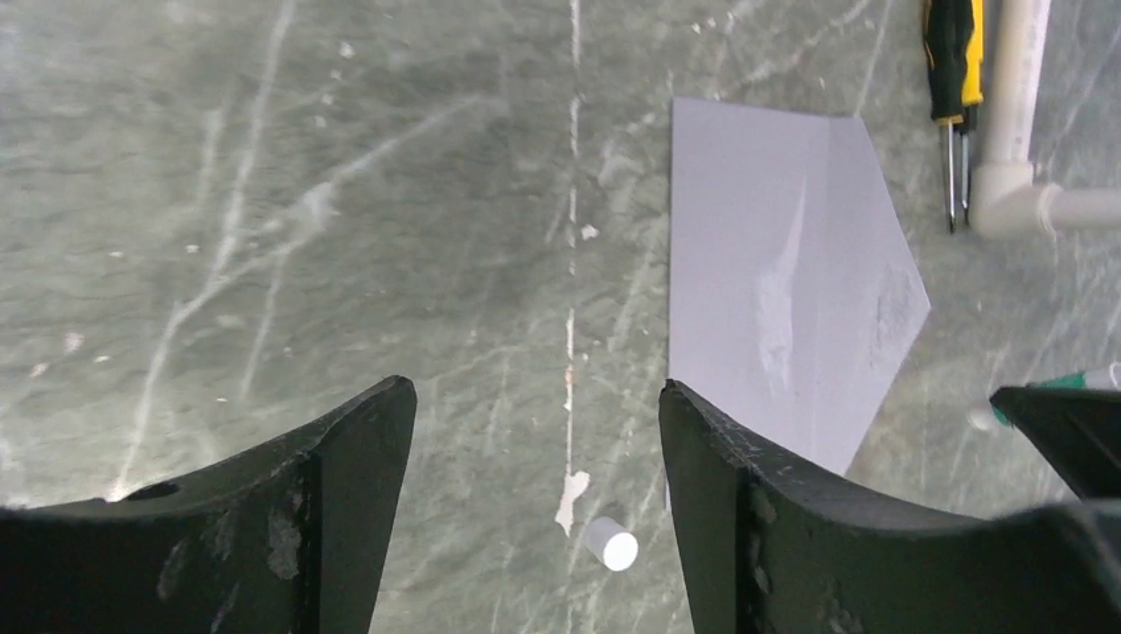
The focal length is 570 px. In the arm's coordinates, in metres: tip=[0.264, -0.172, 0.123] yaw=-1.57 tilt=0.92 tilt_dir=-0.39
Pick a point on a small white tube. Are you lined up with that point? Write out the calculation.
Small white tube: at (612, 544)
Going straight down, the gripper lands at: (429, 345)
Gap right in the picture ≈ 0.085 m
Gap up in the picture ≈ -0.099 m
Picture right, in the arm's axes = (cos(yaw), sin(yaw)) = (cos(-1.57), sin(-1.57)) = (0.001, -1.000)
Picture up, in the arm's axes = (-sin(yaw), cos(yaw)) = (1.000, 0.001)
Move = gap right · picture right + gap up · picture up = 0.085 · (0.001, -1.000) + (-0.099) · (1.000, 0.001) = (-0.099, -0.085) m
Goal = tip + move = (0.264, -0.172) + (-0.099, -0.085) = (0.165, -0.257) m
Distance to move = √((-0.099)² + (-0.085)²) = 0.130 m
Lined up (within 0.02 m)? 0.130 ≥ 0.02, so no
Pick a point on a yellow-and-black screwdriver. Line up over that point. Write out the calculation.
Yellow-and-black screwdriver: at (947, 79)
Going straight down, the gripper lands at: (429, 345)
Gap right in the picture ≈ 0.324 m
Gap up in the picture ≈ 0.162 m
Picture right, in the arm's axes = (cos(yaw), sin(yaw)) = (cos(-1.57), sin(-1.57)) = (0.001, -1.000)
Picture up, in the arm's axes = (-sin(yaw), cos(yaw)) = (1.000, 0.001)
Move = gap right · picture right + gap up · picture up = 0.324 · (0.001, -1.000) + 0.162 · (1.000, 0.001) = (0.162, -0.324) m
Goal = tip + move = (0.264, -0.172) + (0.162, -0.324) = (0.426, -0.496) m
Distance to move = √(0.162² + (-0.324)²) = 0.362 m
Lined up to begin with (within 0.02 m)? 0.362 ≥ 0.02, so no
